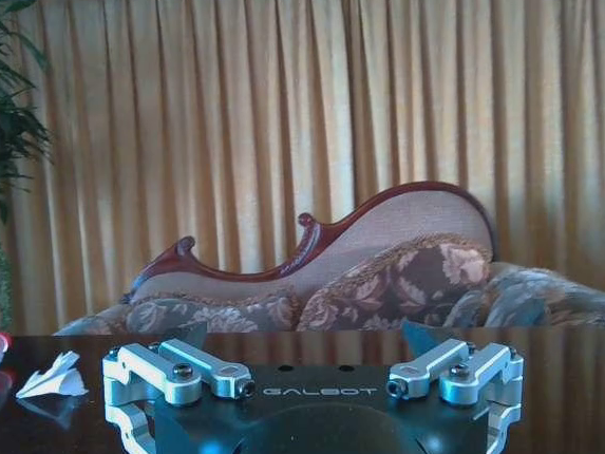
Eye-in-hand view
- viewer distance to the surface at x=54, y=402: 0.47 m.
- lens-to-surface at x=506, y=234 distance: 2.34 m.
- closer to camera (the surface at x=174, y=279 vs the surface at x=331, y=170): The surface at x=174, y=279.
